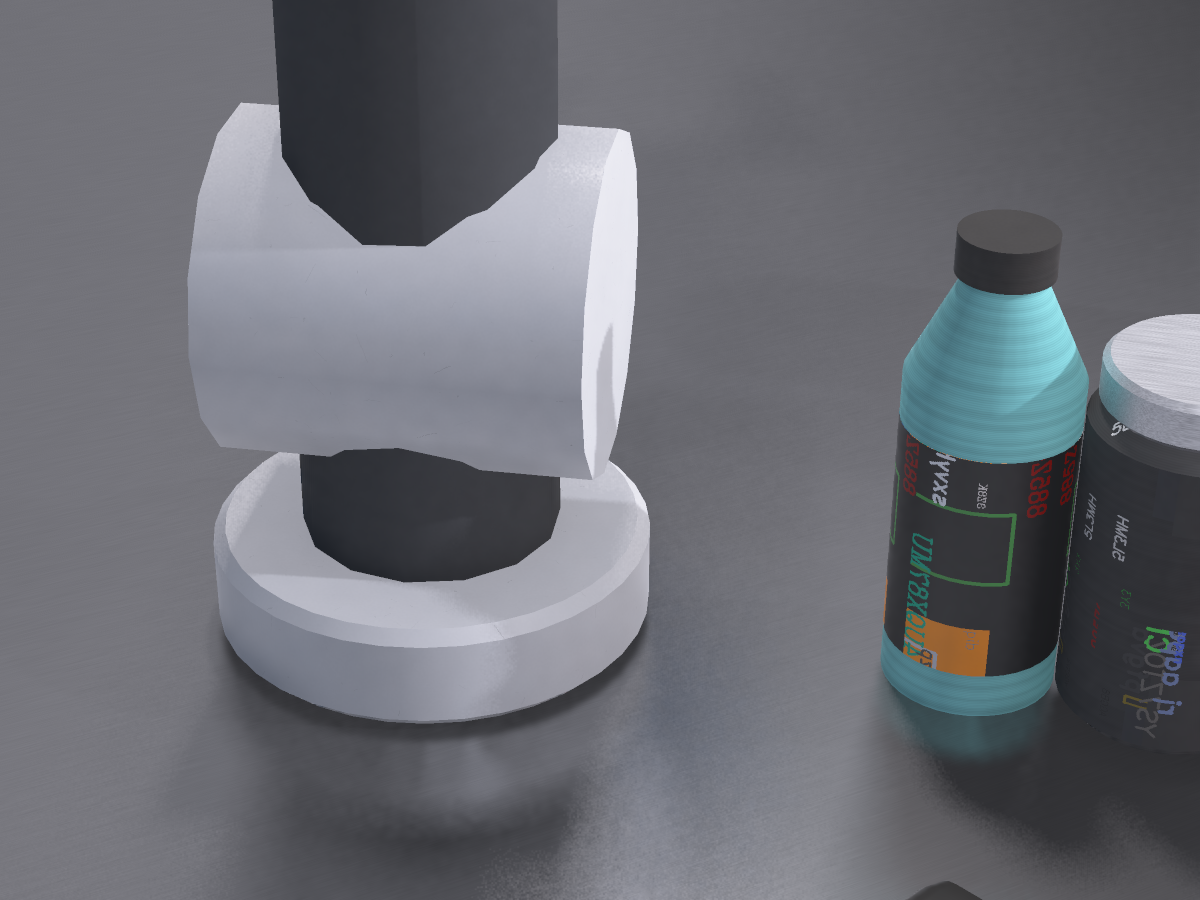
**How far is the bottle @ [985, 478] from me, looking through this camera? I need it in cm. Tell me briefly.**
71.1 centimeters.

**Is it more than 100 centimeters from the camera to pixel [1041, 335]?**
No.

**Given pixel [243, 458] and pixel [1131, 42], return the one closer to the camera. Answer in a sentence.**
Pixel [243, 458] is the nearer one.

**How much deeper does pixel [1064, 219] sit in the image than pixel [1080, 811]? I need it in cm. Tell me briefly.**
by 35.4 centimeters

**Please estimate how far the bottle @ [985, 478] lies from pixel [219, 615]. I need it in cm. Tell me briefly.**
roughly 25.7 centimeters

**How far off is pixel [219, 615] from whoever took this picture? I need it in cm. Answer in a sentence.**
It's roughly 79.9 centimeters from the lens.

